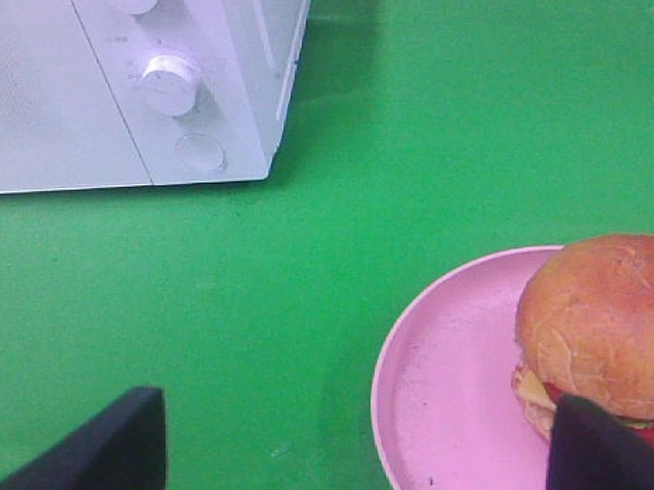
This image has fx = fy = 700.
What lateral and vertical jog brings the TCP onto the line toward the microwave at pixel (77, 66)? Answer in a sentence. Shift 17.9 cm to the left and 2.4 cm up.
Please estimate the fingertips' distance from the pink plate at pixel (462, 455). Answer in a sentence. I estimate 26.7 cm.
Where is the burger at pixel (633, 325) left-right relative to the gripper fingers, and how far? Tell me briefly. Just about 11.8 cm to the right.
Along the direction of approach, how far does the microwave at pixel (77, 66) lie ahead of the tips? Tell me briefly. Close to 37.9 cm.
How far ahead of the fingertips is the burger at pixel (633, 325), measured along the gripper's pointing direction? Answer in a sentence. The burger at pixel (633, 325) is 16.6 cm ahead.
